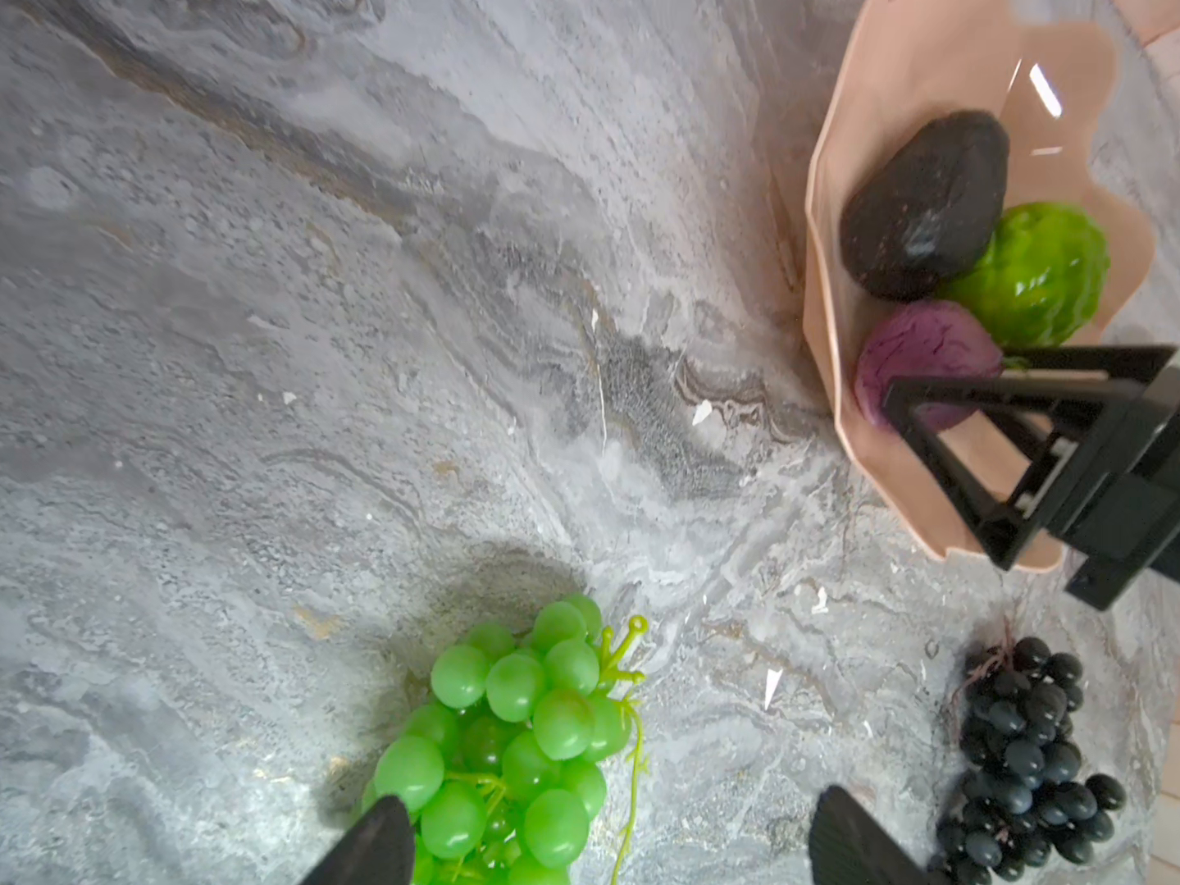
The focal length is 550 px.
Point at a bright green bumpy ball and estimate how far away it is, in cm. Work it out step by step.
Location: (1038, 275)
Edge pixels: (992, 238), (1088, 319)
Size in pixels = √((1088 − 992)² + (319 − 238)²) = 126 px
Actual size ≈ 5.6 cm
Distance = focal length × actual size / size in pixels = 550 × 5.6 / 126 = 24.4 cm
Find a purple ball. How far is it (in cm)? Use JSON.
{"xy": [929, 339], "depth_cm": 23.9}
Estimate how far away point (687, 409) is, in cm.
24.2
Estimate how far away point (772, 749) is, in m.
0.279
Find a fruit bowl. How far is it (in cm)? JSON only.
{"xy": [934, 56], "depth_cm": 24.9}
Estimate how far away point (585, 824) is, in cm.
16.0
